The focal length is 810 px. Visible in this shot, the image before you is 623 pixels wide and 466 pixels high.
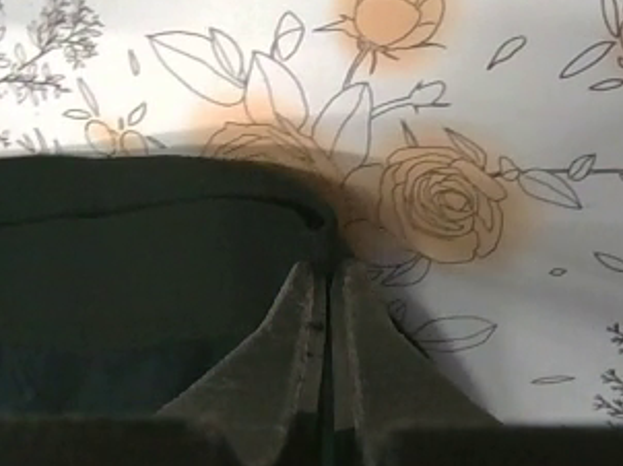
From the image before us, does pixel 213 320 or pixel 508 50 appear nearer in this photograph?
pixel 508 50

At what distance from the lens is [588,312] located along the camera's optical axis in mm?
154

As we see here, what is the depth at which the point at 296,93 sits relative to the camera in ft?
0.54

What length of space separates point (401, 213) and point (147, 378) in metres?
0.10

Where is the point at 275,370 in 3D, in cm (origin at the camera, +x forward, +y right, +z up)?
(9.5, -0.4, -1.6)

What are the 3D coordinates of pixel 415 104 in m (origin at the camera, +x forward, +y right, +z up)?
(0.151, 0.020, 0.024)

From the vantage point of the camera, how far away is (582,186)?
0.14 m

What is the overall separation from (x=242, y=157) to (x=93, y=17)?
1.83 inches

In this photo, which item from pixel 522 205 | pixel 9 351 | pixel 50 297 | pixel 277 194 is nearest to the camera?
pixel 522 205

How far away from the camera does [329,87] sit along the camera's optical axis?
0.522ft

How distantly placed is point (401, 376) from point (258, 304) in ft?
0.33

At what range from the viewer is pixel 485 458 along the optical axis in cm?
3.4

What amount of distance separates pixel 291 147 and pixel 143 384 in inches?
3.76

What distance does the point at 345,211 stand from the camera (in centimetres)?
17.1

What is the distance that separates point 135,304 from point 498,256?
0.330ft

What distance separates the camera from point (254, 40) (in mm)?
162

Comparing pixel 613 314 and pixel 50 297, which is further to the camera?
pixel 50 297

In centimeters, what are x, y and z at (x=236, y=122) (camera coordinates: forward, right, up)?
(17.5, -1.6, 2.4)

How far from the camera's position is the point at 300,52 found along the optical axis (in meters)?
0.16

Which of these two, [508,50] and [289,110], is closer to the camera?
[508,50]

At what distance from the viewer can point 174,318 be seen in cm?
20.9

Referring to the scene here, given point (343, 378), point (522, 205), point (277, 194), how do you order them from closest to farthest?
point (343, 378) < point (522, 205) < point (277, 194)

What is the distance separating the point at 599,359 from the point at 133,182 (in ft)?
0.37
